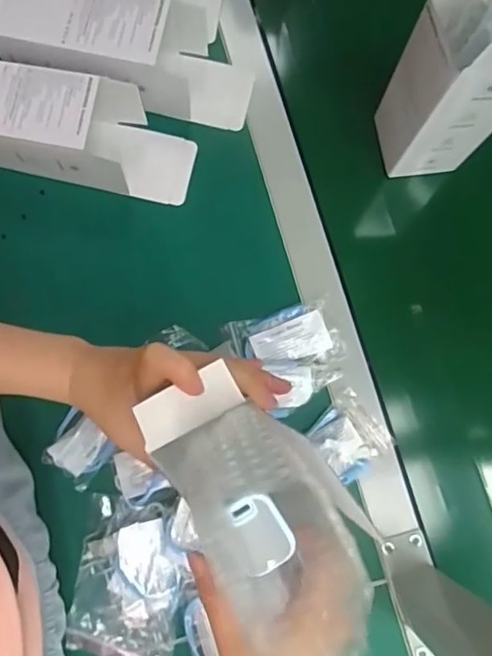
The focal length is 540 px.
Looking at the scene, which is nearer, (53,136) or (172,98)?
(53,136)

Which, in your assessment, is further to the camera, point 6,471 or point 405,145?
point 405,145

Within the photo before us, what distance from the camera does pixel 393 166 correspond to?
0.530 metres

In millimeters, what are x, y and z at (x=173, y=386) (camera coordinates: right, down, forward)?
(-42, 33, 314)

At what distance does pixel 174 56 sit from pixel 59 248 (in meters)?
0.239

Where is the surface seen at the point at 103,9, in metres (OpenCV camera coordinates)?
(-0.134, -0.298, 0.485)

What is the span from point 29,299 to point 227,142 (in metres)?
0.253

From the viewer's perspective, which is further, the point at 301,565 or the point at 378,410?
the point at 378,410

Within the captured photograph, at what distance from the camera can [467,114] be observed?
1.465 feet

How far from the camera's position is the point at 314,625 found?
0.259 m

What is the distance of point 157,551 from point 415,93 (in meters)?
0.451

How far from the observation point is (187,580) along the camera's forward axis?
461 millimetres

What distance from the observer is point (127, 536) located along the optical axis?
1.489 ft

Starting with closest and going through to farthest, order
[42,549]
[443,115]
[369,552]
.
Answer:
1. [42,549]
2. [443,115]
3. [369,552]

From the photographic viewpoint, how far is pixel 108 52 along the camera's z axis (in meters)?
0.482

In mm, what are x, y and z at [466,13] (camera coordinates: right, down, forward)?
(167, -239, 404)

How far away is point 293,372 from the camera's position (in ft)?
1.625

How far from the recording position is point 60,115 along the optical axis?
0.471m

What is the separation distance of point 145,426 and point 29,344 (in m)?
0.116

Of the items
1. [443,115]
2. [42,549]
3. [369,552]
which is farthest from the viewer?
[369,552]

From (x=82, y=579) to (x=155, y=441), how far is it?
0.219 metres

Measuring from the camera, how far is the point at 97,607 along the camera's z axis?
1.526 feet
